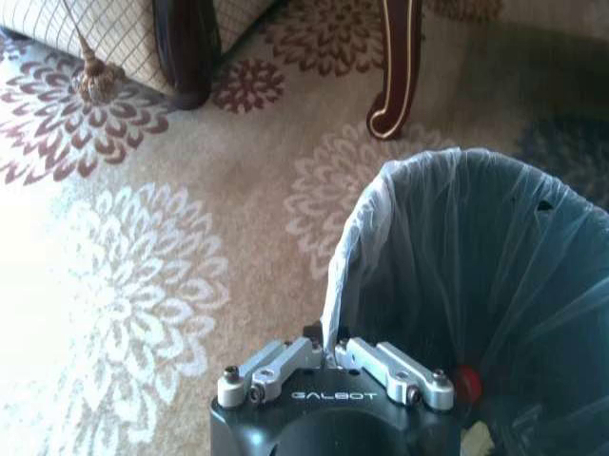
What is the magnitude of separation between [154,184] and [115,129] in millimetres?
242

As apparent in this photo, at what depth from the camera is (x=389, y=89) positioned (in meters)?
0.710

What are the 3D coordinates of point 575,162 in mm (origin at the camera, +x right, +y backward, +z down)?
(591, -671, -112)

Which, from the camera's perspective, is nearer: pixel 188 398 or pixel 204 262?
pixel 188 398

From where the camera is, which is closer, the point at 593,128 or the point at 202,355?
the point at 202,355

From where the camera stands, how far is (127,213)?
0.660 meters

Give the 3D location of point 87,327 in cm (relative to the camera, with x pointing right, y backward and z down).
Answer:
(-37.5, -52.8, 12.4)

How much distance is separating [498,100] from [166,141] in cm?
87.7

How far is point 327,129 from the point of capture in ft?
2.560

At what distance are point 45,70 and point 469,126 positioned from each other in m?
1.270

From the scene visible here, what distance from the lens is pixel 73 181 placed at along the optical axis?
0.724 meters

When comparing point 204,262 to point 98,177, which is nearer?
point 204,262

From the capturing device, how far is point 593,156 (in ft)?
2.238

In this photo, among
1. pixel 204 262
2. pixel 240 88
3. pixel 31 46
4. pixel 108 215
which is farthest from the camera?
pixel 31 46

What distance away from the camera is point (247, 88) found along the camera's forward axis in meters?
0.899

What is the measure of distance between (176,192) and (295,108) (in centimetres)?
34.9

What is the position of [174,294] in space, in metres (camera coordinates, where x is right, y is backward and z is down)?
(-0.238, -0.560, 0.087)

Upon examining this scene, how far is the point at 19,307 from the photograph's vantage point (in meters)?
0.551

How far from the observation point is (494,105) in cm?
81.0

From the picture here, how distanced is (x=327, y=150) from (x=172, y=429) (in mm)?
523

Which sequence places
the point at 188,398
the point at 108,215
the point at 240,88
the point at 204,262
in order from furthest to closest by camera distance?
the point at 240,88
the point at 108,215
the point at 204,262
the point at 188,398

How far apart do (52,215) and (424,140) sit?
0.845m

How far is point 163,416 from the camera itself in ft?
1.500
